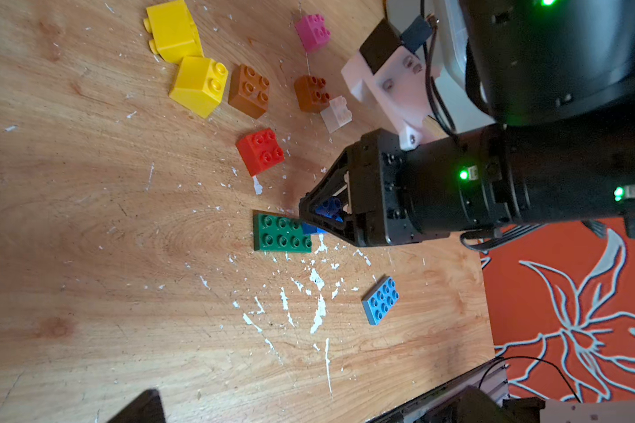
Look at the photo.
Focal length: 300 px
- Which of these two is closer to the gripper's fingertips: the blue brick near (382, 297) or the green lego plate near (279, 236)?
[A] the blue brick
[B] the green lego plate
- [B] the green lego plate
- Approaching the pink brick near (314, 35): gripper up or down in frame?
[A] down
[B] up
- [B] up
